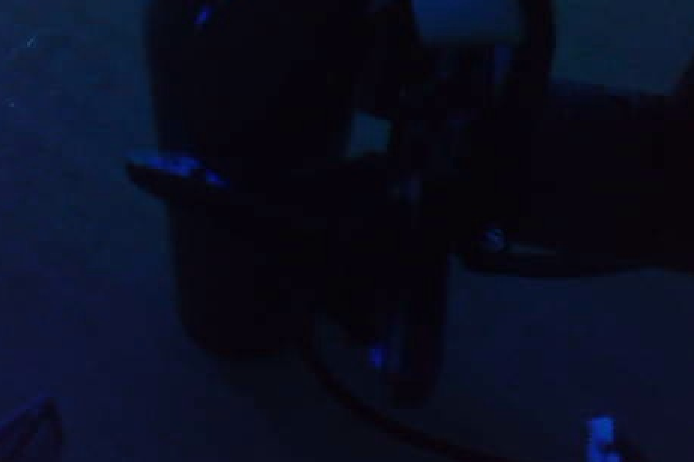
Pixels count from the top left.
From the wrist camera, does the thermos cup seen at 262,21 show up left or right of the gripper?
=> Left.
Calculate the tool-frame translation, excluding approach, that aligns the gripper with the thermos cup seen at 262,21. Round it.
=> Left: 2 centimetres, then up: 3 centimetres.
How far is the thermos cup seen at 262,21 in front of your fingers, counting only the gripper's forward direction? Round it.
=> Around 10 centimetres.
